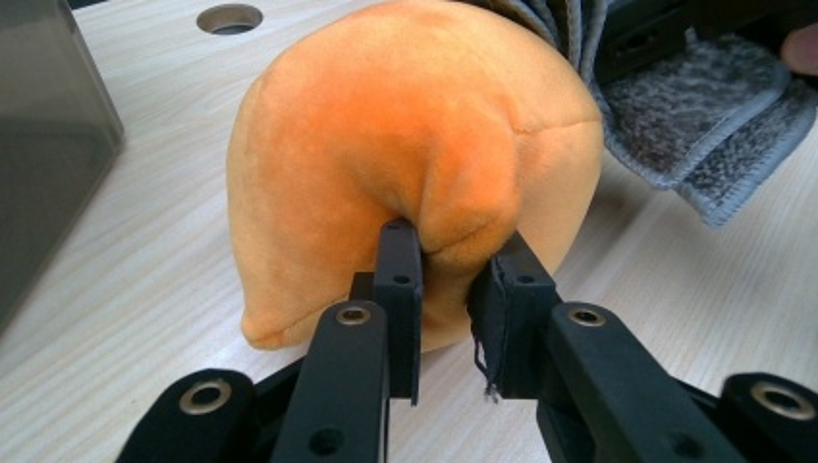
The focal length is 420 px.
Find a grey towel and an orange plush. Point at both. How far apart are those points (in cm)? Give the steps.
Grey towel: pixel (708, 114), depth ≈ 13.4 cm
Orange plush: pixel (419, 116), depth ≈ 8.8 cm
Gap in the image plane ≈ 9.6 cm
Depth gap = 13.4 - 8.8 = 4.6 cm
Straight-line distance = √(gap in the image plane² + depth gap²) = √(9.6² + 4.6²) = 10.6 cm
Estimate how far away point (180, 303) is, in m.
0.180
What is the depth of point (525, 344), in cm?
7.9
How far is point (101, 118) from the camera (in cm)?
21.1
